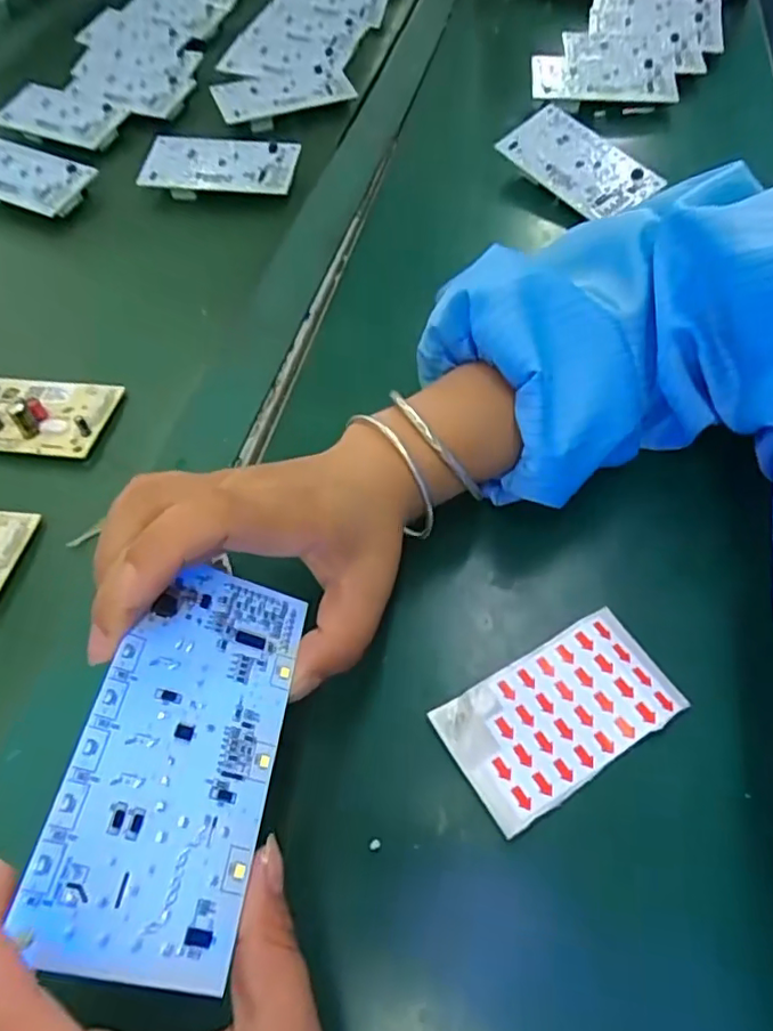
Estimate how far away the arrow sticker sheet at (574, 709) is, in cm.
25.7
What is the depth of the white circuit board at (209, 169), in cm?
47.9
